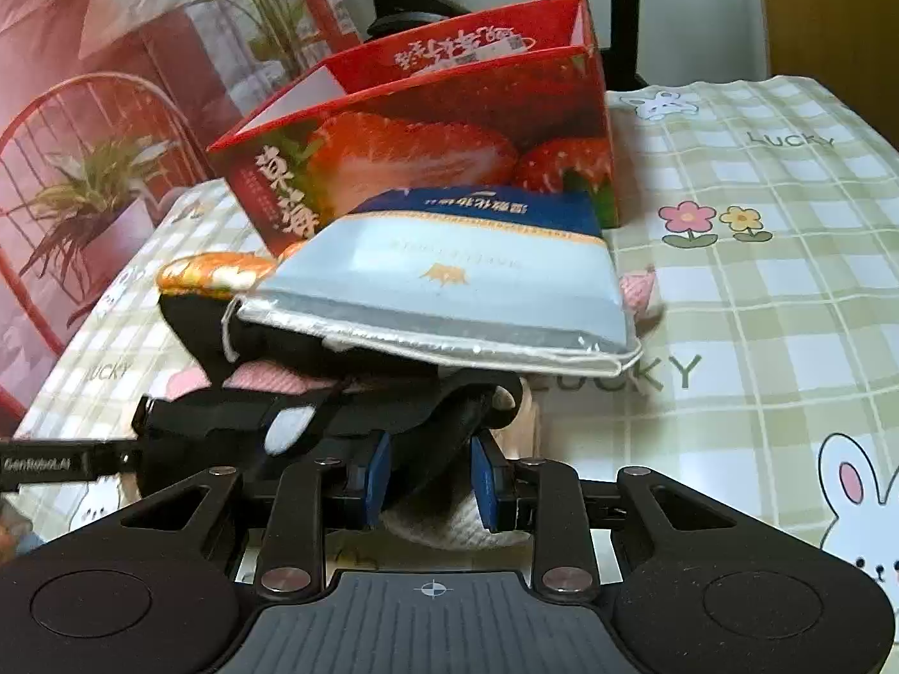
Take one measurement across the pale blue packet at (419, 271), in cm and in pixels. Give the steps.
Physical size ~ 16.9 cm
Edges: (285, 261), (618, 287)
Size in the image = sqrt((618 - 285)**2 + (287 - 261)**2) = 334 px
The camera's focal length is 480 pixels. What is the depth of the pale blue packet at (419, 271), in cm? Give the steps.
Depth = focal length * physical size / size in the image = 480 * 16.9 / 334 = 24.3 cm
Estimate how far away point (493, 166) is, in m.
0.30
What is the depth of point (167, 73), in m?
0.66
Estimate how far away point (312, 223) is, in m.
0.39
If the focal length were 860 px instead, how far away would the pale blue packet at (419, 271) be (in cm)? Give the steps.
Depth = focal length * physical size / size in the image = 860 * 16.9 / 334 = 43.5 cm
